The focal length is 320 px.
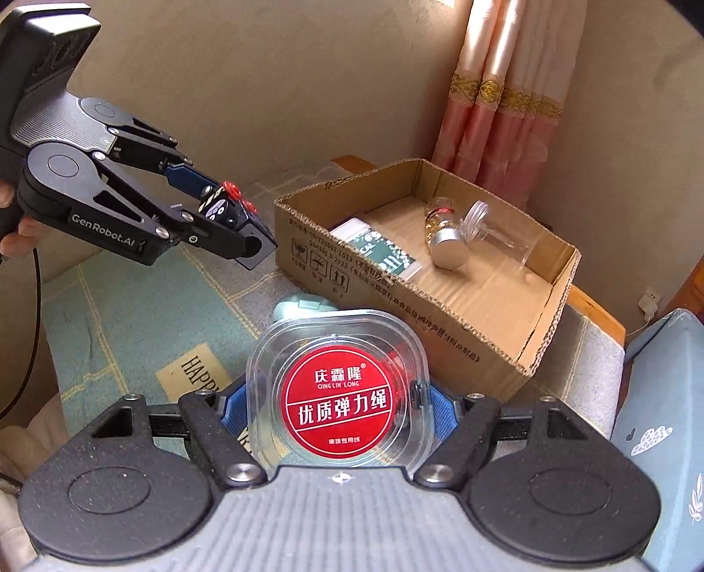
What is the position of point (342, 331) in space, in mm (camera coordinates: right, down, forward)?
(1, 11, 121)

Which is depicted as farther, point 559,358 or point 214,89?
point 214,89

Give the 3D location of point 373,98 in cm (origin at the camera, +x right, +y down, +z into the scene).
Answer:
(6.0, -37.2, 51.7)

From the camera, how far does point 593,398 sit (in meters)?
0.263

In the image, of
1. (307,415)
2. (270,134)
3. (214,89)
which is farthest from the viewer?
(270,134)

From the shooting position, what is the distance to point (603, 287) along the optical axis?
1043mm

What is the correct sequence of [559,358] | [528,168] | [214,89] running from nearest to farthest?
[559,358] < [214,89] < [528,168]

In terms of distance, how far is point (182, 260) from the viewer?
332 mm

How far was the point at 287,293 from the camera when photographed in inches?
12.38

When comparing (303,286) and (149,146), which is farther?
(303,286)

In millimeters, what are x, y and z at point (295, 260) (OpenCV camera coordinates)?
(-42, -39, 304)

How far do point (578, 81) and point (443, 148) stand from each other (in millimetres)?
780

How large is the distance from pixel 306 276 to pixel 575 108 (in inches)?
48.66

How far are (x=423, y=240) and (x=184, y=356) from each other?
0.287m

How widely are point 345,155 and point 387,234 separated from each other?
0.290m

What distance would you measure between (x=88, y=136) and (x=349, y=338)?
0.583 feet

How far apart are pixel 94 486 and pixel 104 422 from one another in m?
0.029

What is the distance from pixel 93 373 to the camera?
222 mm

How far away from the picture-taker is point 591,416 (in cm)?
24.8

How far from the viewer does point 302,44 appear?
353 millimetres

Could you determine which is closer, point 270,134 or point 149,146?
point 149,146

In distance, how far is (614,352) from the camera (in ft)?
1.022

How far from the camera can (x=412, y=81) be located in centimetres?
54.7
